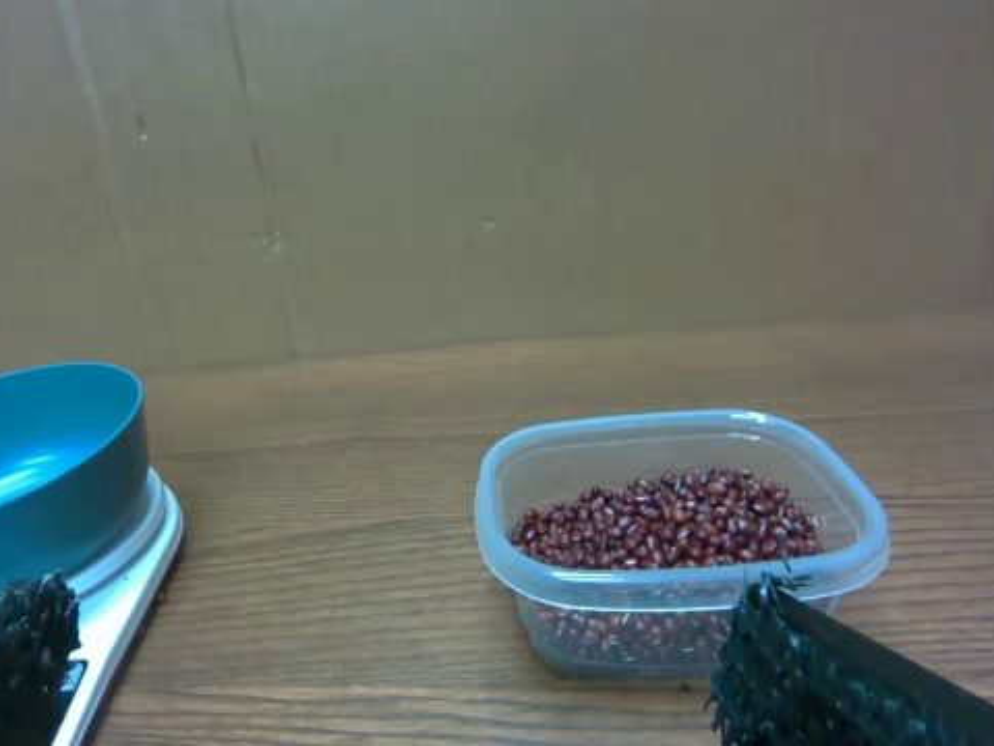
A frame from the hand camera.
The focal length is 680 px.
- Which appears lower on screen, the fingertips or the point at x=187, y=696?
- The point at x=187, y=696.
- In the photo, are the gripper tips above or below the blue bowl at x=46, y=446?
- Below.
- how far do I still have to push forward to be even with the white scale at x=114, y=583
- 201 mm.
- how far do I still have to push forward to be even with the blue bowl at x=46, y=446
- 297 mm.
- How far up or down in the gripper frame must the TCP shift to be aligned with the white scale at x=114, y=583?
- 177 mm down.
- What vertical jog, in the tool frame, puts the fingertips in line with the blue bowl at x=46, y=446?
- 151 mm down.
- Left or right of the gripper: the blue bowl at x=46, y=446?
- Left.
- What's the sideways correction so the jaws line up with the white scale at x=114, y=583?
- 155 mm to the left.
